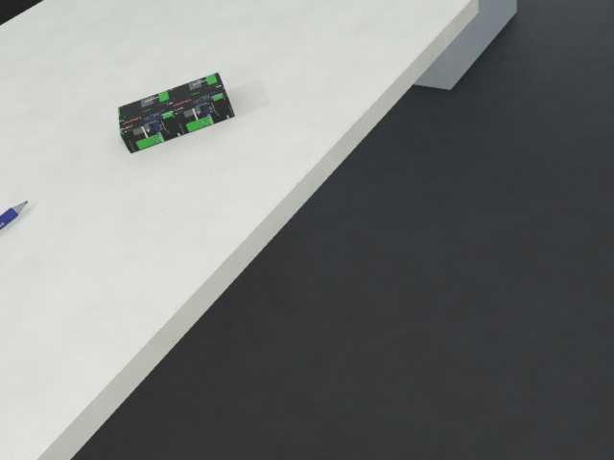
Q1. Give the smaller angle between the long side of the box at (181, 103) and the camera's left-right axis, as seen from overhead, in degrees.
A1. 16

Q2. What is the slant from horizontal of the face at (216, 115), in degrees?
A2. 90

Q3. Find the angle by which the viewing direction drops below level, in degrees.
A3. 41

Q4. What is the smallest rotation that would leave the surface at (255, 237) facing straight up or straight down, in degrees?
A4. 90

